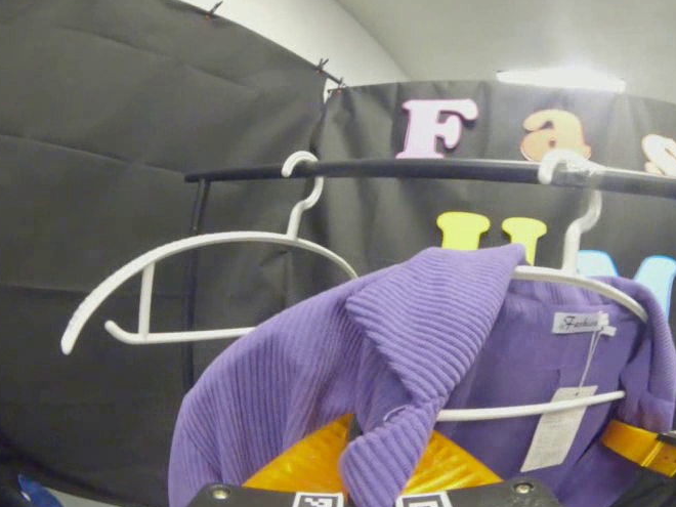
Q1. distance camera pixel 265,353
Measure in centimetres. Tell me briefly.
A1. Judging by eye, pixel 265,353 is 14.0 cm from the camera.

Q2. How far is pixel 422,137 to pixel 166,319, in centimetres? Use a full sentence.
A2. A straight line from pixel 422,137 to pixel 166,319 would be 110.5 cm long.

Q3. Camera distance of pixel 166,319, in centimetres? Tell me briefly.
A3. The depth of pixel 166,319 is 87.0 cm.

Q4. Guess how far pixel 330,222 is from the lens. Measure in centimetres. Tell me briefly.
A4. Pixel 330,222 is at a depth of 110.7 cm.

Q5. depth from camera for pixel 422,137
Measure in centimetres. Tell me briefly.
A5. In camera coordinates, pixel 422,137 has a depth of 109.5 cm.

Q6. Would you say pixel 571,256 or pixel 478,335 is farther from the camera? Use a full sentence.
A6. Ranking pixel 571,256 and pixel 478,335 by depth, the farther comes out as pixel 571,256.

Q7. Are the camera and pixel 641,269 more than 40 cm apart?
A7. yes

